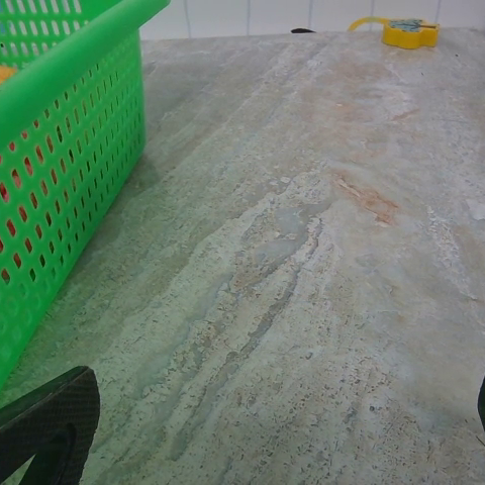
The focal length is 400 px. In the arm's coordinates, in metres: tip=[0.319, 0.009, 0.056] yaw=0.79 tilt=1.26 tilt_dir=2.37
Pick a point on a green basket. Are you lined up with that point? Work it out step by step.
Green basket: pixel (47, 147)
Going straight down, the gripper lands at: (291, 457)
Offset right in the picture: about -0.087 m
Offset up in the picture: about 0.082 m
Picture right, in the arm's axes = (cos(yaw), sin(yaw)) = (cos(0.79), sin(0.79)) = (0.704, 0.710)
Picture up, in the arm's axes = (-sin(yaw), cos(yaw)) = (-0.710, 0.704)
Move = offset right * picture right + offset up * picture up = -0.087 * (0.704, 0.710) + 0.082 * (-0.710, 0.704) = (-0.119, -0.004) m
Target = tip + move = (0.319, 0.009) + (-0.119, -0.004) = (0.200, 0.005) m
Length of the move = sqrt((-0.119)^2 + (-0.004)^2) = 0.119 m
Lined up (within 0.02 m)? 0.119 >= 0.02, so no
